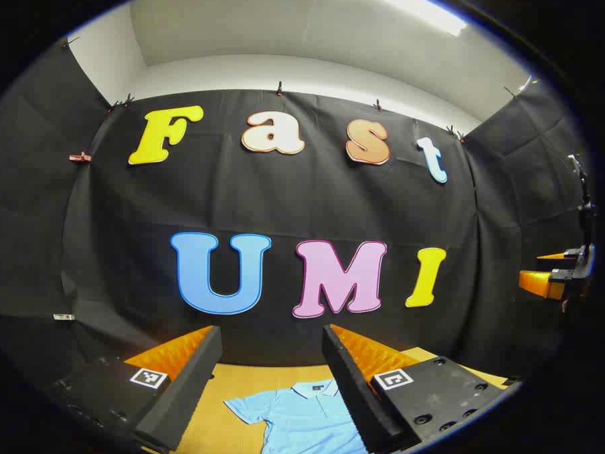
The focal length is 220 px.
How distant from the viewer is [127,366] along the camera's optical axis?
0.173ft

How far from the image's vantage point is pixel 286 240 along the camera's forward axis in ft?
2.32

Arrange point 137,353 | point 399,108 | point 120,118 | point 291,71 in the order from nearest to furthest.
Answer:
point 137,353 < point 120,118 < point 291,71 < point 399,108

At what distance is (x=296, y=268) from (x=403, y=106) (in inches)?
47.16

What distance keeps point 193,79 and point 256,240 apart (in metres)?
1.01

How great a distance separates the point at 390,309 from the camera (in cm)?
78.2

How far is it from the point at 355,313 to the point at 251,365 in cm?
48.5

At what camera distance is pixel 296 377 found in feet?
2.16

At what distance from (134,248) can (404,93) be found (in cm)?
171.3

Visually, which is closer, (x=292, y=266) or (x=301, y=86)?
(x=292, y=266)

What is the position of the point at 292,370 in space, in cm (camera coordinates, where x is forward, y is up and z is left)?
(71.6, -67.9, 2.1)

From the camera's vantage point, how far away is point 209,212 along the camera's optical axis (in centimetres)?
65.7

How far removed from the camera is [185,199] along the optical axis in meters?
0.64

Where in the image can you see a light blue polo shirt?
(302, 424)

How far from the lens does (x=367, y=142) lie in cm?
85.6

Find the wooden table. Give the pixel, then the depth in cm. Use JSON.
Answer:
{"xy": [235, 384], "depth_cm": 55.5}

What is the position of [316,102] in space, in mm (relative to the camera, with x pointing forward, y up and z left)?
(837, 647, -80)

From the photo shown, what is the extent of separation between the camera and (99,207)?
553 millimetres

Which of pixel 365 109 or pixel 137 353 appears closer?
pixel 137 353
